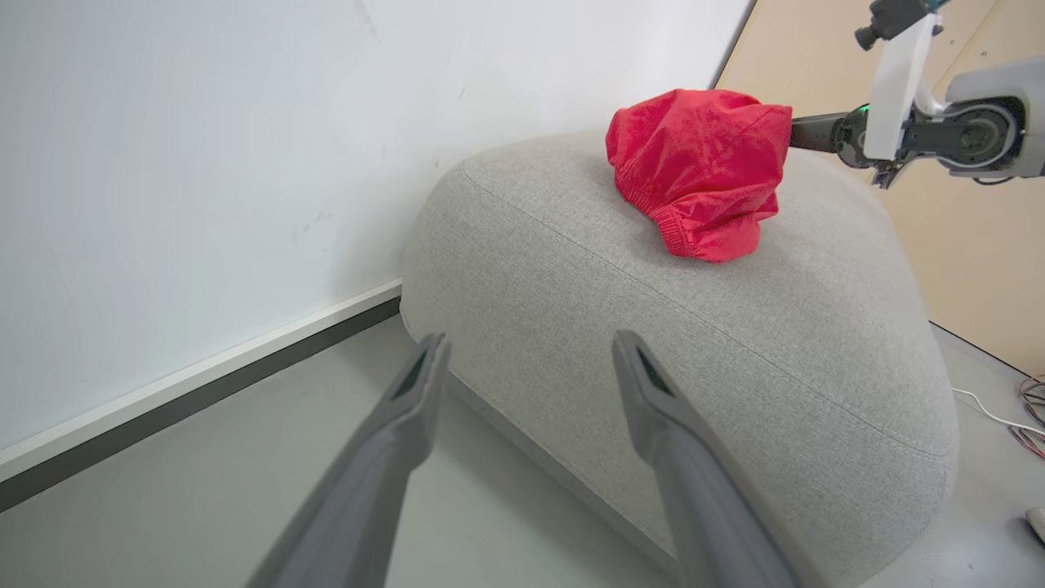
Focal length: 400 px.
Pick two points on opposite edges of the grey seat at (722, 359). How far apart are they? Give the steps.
Real size ≈ 54.1 cm
Edges: (404, 325), (950, 384)
Apparent size = √((950 - 404)² + (384 - 325)²) = 549 px
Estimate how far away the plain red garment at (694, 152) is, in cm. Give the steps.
Real size ≈ 14.3 cm
Edges: (678, 255), (705, 90)
Apparent size = √((705 - 678)² + (255 - 90)²) = 167 px
Distance from the camera = focal length · real size / apparent size = 400 · 14.3 / 167 = 34.3 cm
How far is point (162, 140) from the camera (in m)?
0.30
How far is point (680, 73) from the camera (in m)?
1.10
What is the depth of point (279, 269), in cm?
46.0
